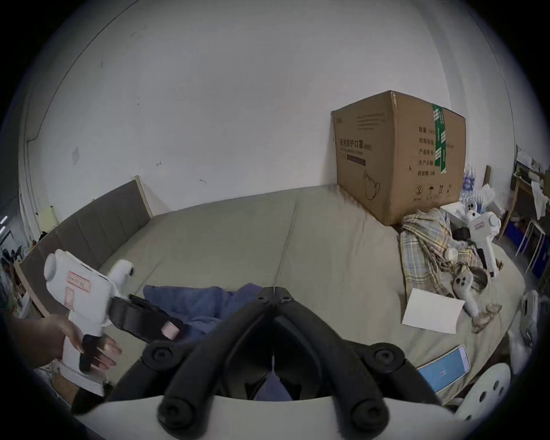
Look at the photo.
Report the depth value at the surface at [230, 286].
A: 9.9 in
B: 16.1 in
C: 26.1 in
B

Tell me how far into the scene the surface at [152, 276] sits, measured from the camera.
A: 18.3 in
B: 26.8 in
A

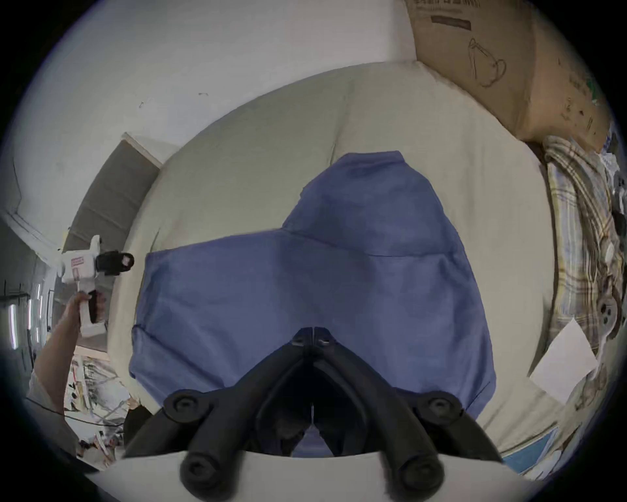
Report the depth value at the surface at [278, 134].
A: 9.6 in
B: 6.5 in
C: 14.0 in
D: 20.6 in
C

Tell me how far into the scene the surface at [301, 174] sits, measured from the camera.
A: 10.7 in
B: 16.6 in
A

